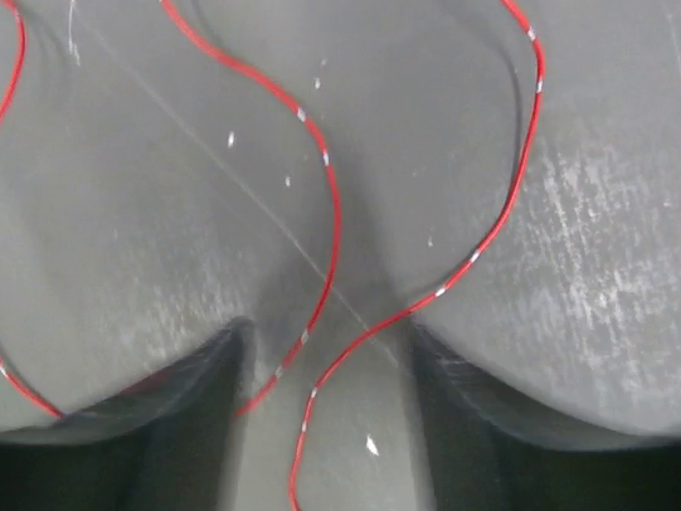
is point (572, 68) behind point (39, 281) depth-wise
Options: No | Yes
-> No
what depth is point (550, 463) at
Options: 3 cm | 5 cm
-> 5 cm
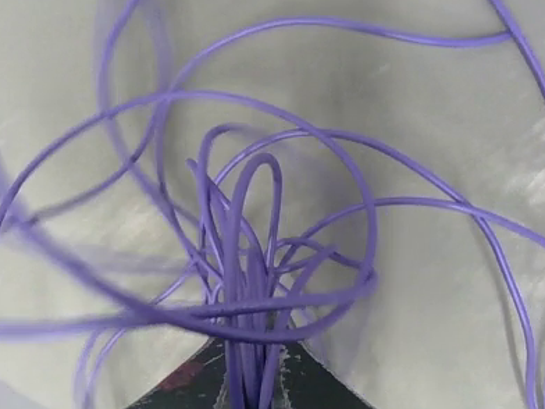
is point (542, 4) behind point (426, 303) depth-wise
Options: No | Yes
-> No
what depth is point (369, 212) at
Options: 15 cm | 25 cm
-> 15 cm
